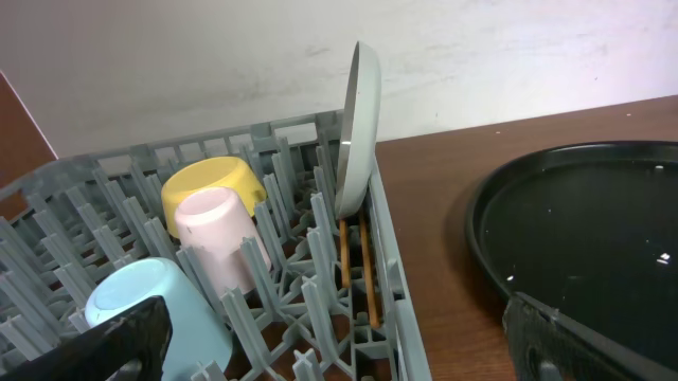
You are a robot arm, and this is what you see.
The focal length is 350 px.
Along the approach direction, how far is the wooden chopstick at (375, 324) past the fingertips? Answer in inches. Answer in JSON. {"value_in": 5}
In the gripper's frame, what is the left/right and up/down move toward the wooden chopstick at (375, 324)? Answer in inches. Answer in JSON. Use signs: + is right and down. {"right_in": 1, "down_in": 5}
